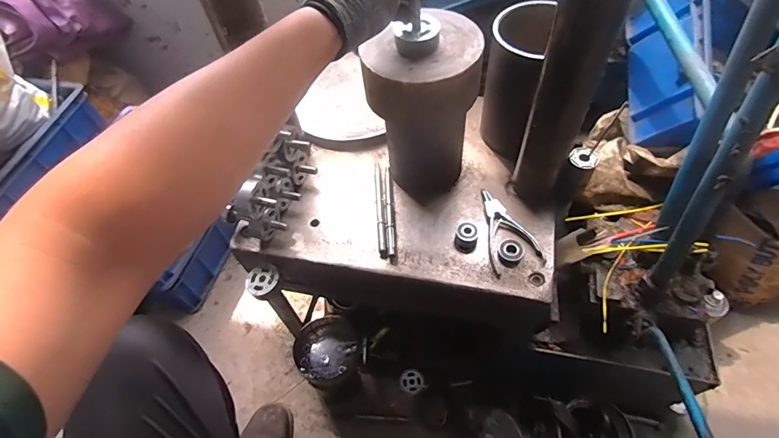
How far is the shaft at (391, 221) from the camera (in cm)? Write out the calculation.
Opposite edges: (390, 173), (391, 263)
True size ≈ 13.3 cm
Size in pixels = √((391 − 390)² + (263 − 173)²) = 90 px
Focal length ≈ 420 px
Distance = focal length × true size / size in pixels = 420 × 13.3 / 90 = 62.1 cm
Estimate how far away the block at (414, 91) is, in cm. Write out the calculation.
Opposite edges: (422, 8), (422, 199)
True size ≈ 26.3 cm
Size in pixels = 199 − 8 = 191 px
Distance = focal length × true size / size in pixels = 420 × 26.3 / 191 = 57.8 cm
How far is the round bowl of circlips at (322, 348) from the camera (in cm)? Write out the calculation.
Opposite edges: (329, 315), (329, 389)
True size ≈ 14.8 cm
Size in pixels = 389 − 315 = 74 px
Distance = focal length × true size / size in pixels = 420 × 14.8 / 74 = 84.0 cm
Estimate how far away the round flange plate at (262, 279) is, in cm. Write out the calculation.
Opposite edges: (262, 265), (262, 299)
True size ≈ 5.0 cm
Size in pixels = 299 − 265 = 34 px
Distance = focal length × true size / size in pixels = 420 × 5.0 / 34 = 61.8 cm
